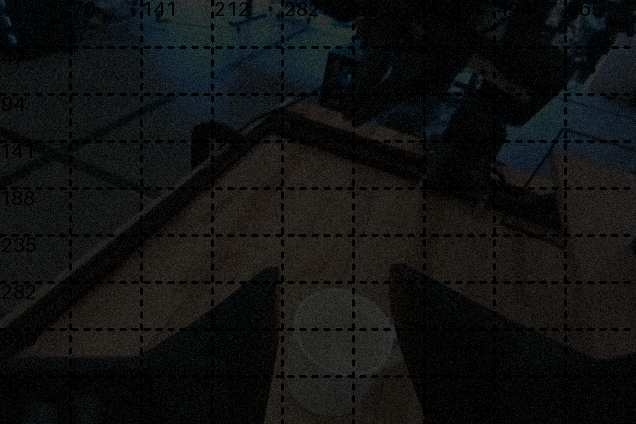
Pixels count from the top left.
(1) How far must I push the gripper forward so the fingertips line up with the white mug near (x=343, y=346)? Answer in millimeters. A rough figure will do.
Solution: Roughly 227mm
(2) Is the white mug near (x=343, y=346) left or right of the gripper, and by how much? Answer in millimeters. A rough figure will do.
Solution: 35mm to the right
